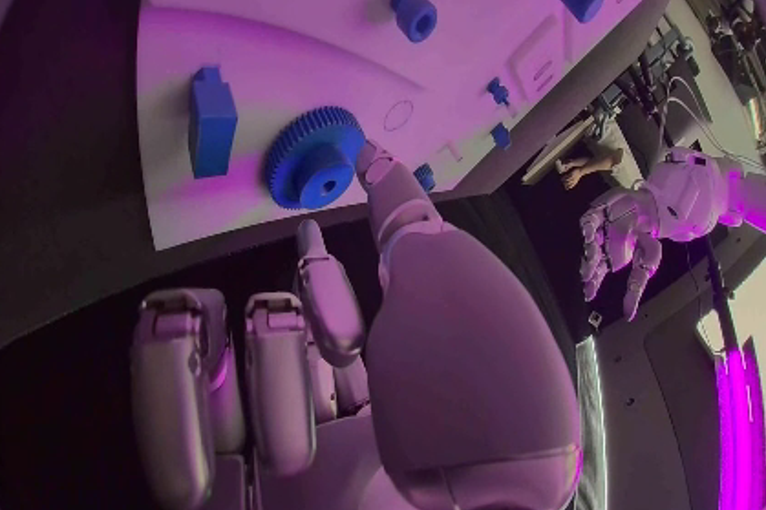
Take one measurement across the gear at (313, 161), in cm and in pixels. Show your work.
True size ≈ 5.8 cm
Opposite edges: (274, 201), (355, 119)
Apparent size = sqrt((355 - 274)^2 + (201 - 119)^2) = 115 px
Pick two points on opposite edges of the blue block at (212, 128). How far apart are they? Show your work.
True size ≈ 3.3 cm
Opposite edges: (212, 66), (212, 176)
Apparent size = 176 - 66 = 110 px
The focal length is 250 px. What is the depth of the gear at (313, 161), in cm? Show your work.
Distance = focal length * true size / apparent size = 250 * 5.8 / 115 = 12.6 cm
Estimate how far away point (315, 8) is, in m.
0.063
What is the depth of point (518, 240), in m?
1.782
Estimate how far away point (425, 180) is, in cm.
25.0
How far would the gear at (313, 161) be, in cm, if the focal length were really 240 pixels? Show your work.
Distance = focal length * true size / apparent size = 240 * 5.8 / 115 = 12.1 cm
